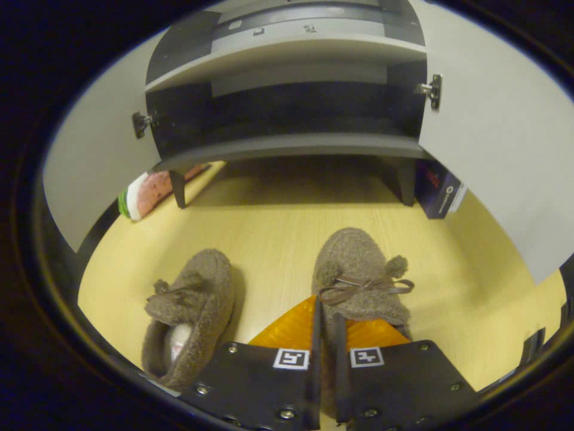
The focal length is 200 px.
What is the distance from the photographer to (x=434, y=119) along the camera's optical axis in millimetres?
155

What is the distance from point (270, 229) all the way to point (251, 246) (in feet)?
0.144

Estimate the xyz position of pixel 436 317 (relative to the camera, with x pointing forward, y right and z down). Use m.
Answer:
(0.140, 0.165, 0.137)

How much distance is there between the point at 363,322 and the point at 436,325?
0.142 metres

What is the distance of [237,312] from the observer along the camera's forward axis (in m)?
0.202

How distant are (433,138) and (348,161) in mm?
283

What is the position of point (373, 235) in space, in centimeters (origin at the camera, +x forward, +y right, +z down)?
(25.9, 12.7, 3.4)

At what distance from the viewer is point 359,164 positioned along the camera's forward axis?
1.413 feet

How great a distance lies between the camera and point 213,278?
18.6cm

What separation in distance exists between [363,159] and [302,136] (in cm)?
25.0

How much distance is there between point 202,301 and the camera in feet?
0.525

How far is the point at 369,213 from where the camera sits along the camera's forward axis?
0.296 m

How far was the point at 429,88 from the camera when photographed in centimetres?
13.8

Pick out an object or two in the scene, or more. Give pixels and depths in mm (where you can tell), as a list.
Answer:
- yellow floor [277,227]: 305 mm
- open shoe cabinet [289,143]: 251 mm
- fuzzy brown shoe [358,278]

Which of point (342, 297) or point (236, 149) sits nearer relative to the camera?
point (342, 297)

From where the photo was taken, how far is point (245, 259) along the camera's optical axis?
0.265 meters

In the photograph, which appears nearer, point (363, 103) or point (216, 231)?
point (216, 231)

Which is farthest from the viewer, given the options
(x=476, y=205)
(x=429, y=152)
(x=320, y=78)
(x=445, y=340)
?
(x=320, y=78)
